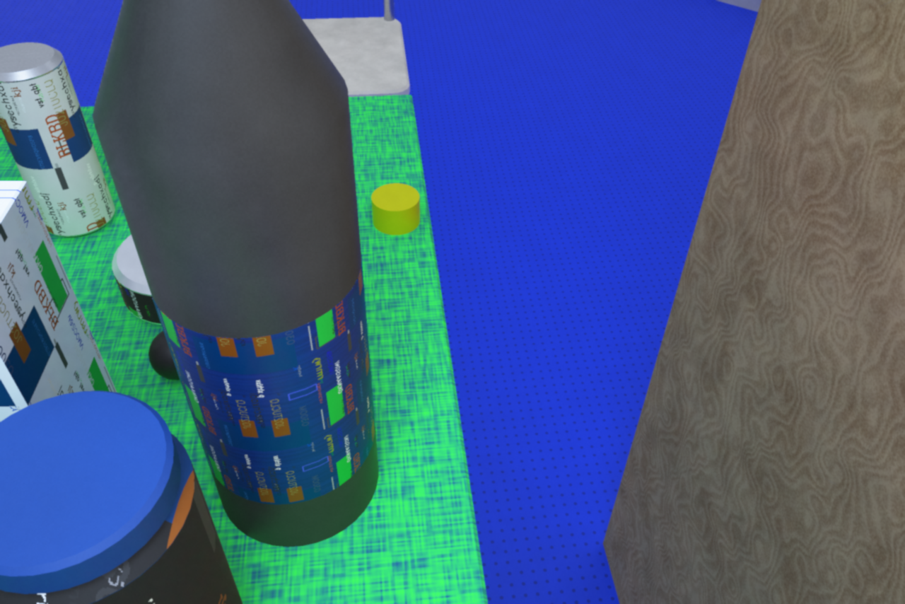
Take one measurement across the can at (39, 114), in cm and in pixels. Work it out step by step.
Physical size ≈ 13.9 cm
Endpoints: (15, 43), (81, 236)
Apparent size = sqrt((81 - 15)^2 + (236 - 43)^2) = 204 px
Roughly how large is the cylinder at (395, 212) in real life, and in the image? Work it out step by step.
Physical size ≈ 4.2 cm
Endpoints: (395, 183), (395, 235)
Apparent size = 235 - 183 = 52 px
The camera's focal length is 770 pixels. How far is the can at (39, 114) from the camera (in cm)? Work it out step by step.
Depth = focal length * physical size / apparent size = 770 * 13.9 / 204 = 52.5 cm
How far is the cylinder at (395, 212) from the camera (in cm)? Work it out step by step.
Depth = focal length * physical size / apparent size = 770 * 4.2 / 52 = 62.2 cm
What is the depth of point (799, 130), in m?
0.693
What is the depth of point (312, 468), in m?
0.359
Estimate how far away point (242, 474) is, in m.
0.358
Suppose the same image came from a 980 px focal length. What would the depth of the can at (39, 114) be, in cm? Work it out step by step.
Depth = focal length * physical size / apparent size = 980 * 13.9 / 204 = 66.8 cm
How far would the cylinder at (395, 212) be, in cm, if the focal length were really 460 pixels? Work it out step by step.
Depth = focal length * physical size / apparent size = 460 * 4.2 / 52 = 37.2 cm
